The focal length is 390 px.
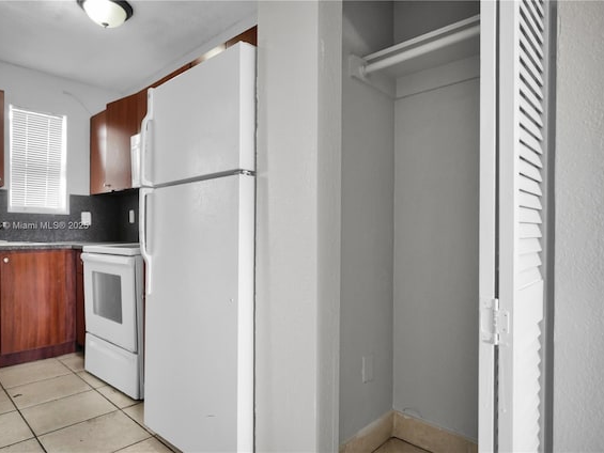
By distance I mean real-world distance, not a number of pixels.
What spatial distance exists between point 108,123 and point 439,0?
9.59 ft

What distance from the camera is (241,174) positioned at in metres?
1.54

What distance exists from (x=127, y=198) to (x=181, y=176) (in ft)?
8.06

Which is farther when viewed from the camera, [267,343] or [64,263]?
[64,263]

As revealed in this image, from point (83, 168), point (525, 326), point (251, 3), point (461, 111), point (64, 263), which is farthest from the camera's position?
point (83, 168)

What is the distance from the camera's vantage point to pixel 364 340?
1.88m

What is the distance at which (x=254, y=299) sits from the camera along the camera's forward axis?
1579 mm

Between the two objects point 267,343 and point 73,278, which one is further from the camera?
point 73,278

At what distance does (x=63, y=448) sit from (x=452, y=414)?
188 cm

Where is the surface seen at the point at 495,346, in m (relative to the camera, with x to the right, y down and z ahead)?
(0.45, 0.28, 0.93)

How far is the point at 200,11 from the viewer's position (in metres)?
2.66

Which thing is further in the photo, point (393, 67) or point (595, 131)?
point (393, 67)

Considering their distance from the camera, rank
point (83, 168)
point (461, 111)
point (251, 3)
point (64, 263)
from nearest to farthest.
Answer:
point (461, 111), point (251, 3), point (64, 263), point (83, 168)

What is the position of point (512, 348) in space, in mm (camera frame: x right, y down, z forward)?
(484, 282, 913)

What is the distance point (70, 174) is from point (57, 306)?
1.32 m

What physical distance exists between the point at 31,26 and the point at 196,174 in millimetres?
2229

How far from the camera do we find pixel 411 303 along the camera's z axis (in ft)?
6.57

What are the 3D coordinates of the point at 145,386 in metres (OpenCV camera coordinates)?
(-0.79, 0.81, 1.98)

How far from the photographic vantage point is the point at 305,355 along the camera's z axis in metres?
1.42

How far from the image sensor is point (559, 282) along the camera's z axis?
1196mm

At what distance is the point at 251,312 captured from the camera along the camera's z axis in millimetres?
1568

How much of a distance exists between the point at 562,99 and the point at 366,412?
60.1 inches

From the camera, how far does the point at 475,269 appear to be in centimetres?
178
